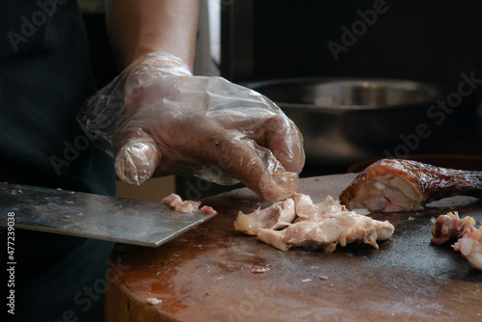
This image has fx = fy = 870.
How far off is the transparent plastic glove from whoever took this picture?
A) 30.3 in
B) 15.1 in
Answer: A
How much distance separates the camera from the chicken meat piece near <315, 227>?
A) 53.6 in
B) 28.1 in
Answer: B
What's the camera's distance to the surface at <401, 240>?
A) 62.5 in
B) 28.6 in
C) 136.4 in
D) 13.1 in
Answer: B
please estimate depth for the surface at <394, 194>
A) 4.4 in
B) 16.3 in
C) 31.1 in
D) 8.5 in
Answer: C
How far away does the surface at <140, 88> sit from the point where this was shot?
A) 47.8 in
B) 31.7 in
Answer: B
